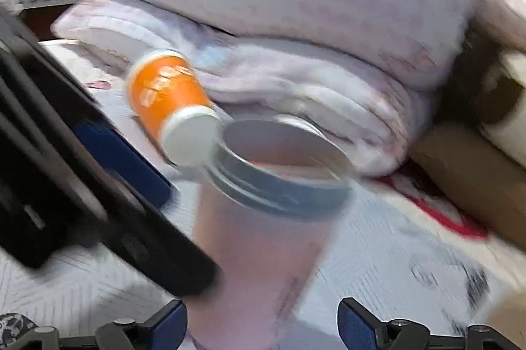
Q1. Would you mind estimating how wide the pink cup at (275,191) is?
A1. 2 in.

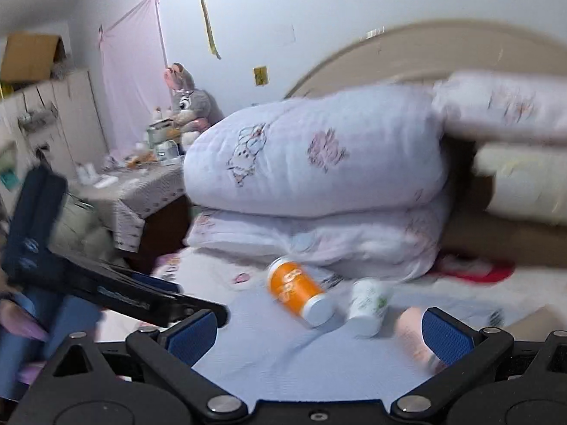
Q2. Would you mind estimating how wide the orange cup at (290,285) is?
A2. 3 in.

